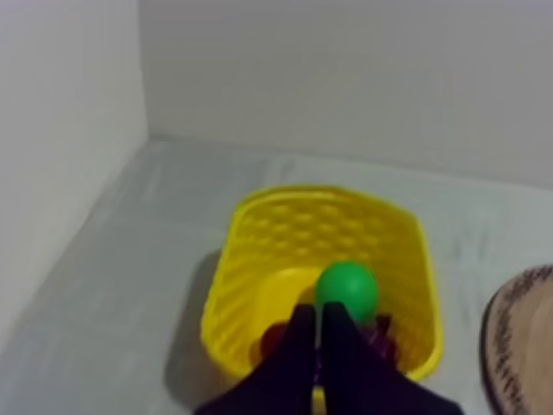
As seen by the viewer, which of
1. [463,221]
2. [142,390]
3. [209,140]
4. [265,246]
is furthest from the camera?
[209,140]

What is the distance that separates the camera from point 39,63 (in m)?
0.39

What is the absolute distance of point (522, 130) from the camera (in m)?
0.59

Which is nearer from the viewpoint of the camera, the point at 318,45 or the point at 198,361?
the point at 198,361

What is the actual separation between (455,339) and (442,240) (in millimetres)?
159

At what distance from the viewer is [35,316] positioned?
0.41 metres

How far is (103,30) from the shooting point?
19.80 inches

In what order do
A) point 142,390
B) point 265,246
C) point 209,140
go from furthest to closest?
point 209,140, point 265,246, point 142,390

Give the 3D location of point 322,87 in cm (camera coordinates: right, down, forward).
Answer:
(6.7, -17.8, 61.4)

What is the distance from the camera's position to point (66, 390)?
1.148 feet

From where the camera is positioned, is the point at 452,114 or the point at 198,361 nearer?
the point at 198,361

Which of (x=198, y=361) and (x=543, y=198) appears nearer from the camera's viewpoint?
(x=198, y=361)

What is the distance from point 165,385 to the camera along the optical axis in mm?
365

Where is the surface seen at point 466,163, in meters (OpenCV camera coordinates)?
(0.306, -0.072, 0.641)

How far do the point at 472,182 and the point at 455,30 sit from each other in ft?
0.81

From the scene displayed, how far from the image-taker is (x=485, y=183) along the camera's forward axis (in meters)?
0.64

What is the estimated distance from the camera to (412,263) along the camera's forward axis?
0.38 metres

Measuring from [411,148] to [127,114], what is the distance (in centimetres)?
44.3

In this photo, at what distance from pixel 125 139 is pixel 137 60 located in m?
0.13

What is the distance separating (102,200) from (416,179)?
0.47 meters

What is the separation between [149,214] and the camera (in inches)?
21.93

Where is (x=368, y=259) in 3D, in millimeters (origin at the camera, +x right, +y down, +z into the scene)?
(97, 56, 447)

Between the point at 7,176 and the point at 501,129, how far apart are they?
2.204 ft
